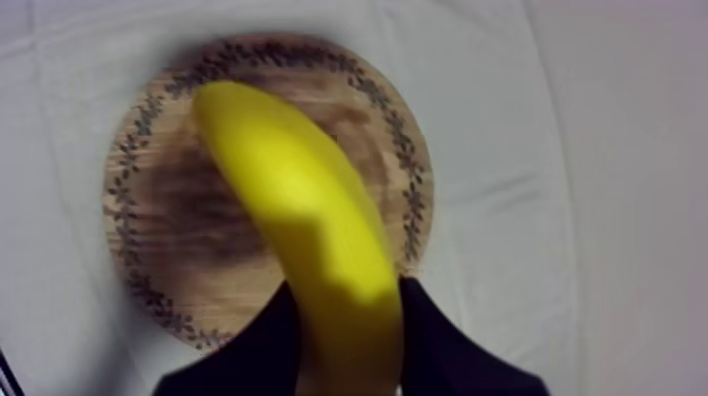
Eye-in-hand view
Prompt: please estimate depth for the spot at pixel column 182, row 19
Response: approximately 31.5cm

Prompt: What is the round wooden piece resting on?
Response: The round wooden piece is on a white cloth.

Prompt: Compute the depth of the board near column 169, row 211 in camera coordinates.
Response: approximately 32.1cm

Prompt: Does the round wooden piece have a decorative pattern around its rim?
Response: Yes, it does.

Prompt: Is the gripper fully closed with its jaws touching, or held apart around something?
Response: Held apart around something.

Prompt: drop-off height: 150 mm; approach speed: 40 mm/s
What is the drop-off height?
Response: 150 mm

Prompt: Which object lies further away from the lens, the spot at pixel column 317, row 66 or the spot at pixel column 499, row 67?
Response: the spot at pixel column 499, row 67

